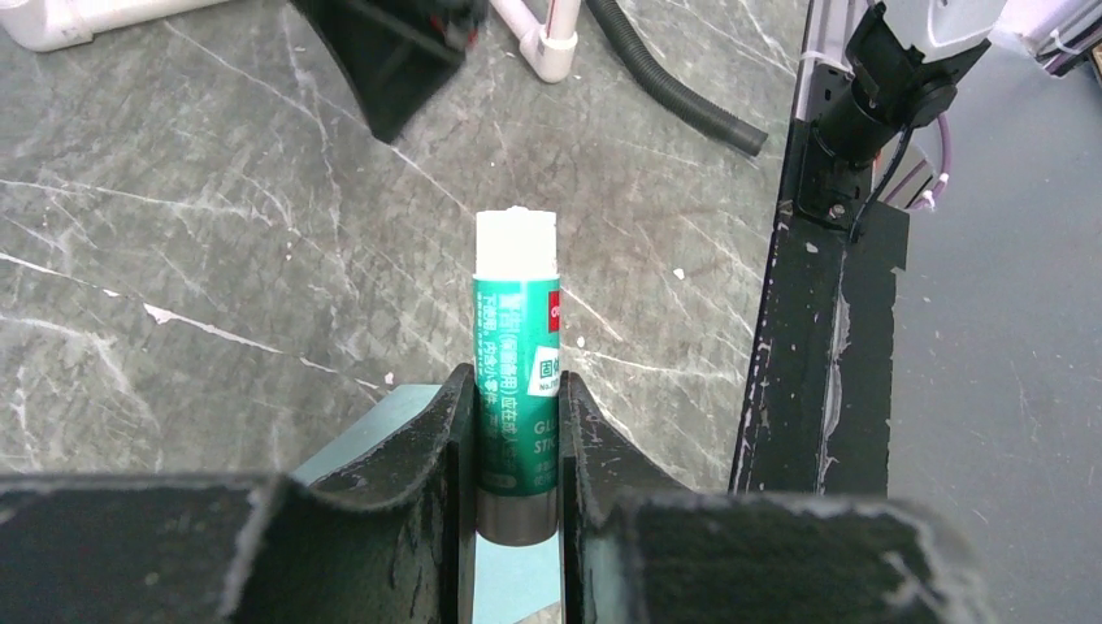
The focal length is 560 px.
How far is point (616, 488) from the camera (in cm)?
7.6
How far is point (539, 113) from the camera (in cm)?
50.9
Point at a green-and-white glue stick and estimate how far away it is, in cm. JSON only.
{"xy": [515, 233], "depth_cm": 11.3}
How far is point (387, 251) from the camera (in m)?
0.432
